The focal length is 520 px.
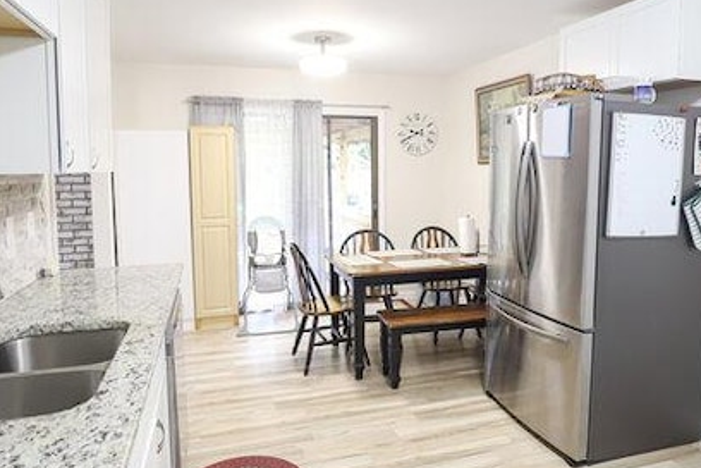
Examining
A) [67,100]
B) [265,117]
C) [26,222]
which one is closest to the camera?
[67,100]

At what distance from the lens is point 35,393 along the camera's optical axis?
1518mm

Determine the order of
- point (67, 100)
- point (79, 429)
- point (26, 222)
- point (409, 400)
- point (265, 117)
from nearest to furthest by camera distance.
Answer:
point (79, 429) → point (67, 100) → point (26, 222) → point (409, 400) → point (265, 117)

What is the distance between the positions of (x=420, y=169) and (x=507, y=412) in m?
3.14

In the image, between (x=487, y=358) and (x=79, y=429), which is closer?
(x=79, y=429)

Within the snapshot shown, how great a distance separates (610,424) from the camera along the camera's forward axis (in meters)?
2.55

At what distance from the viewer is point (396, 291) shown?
4.90 meters

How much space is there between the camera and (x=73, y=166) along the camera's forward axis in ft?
6.50

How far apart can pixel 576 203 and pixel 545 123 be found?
45 centimetres

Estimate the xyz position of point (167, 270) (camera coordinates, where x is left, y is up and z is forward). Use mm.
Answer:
(921, -181, 2736)

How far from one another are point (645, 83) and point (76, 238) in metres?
3.65

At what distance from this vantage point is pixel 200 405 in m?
3.32

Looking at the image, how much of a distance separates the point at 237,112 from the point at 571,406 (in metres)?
3.88

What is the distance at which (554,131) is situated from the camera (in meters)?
2.51

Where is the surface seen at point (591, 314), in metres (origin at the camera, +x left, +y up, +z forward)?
(-1.15, -0.38, 2.45)

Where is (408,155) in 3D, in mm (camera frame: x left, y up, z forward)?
(-642, 862, 5655)

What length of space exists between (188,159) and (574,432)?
3.62m

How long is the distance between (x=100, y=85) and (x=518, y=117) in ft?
6.92

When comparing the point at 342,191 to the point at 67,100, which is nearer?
the point at 67,100

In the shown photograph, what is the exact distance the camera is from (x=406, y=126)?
562 cm

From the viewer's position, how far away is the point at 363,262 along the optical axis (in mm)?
3914

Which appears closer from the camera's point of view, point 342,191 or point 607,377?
point 607,377

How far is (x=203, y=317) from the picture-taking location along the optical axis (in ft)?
15.9
